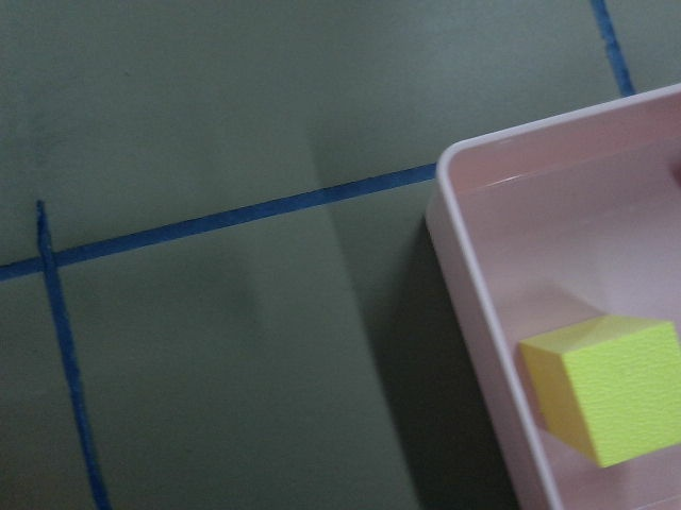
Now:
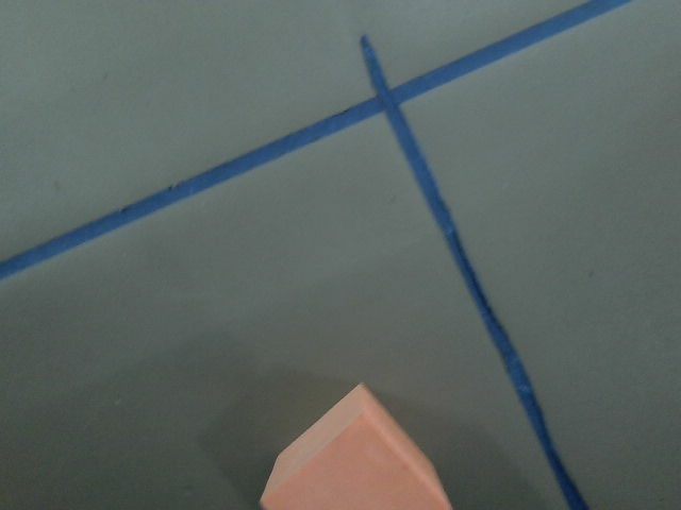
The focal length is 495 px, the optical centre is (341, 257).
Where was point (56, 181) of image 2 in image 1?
out of view
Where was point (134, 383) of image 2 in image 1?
out of view
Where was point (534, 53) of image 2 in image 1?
[180, 244]
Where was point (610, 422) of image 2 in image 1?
out of view
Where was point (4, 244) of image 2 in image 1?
out of view
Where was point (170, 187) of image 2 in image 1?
out of view
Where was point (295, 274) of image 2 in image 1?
out of view
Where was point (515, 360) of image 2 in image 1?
out of view
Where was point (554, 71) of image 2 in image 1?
[193, 263]
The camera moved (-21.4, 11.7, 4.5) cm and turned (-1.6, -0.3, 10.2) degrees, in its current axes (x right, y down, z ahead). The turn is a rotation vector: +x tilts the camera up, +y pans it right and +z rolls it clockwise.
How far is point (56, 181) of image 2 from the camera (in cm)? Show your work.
Match in image 1: out of view, so can't triangulate
Depth by eye ≈ 28.4 cm
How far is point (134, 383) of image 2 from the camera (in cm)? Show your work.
Match in image 1: out of view, so can't triangulate
Depth by eye ≈ 27.8 cm
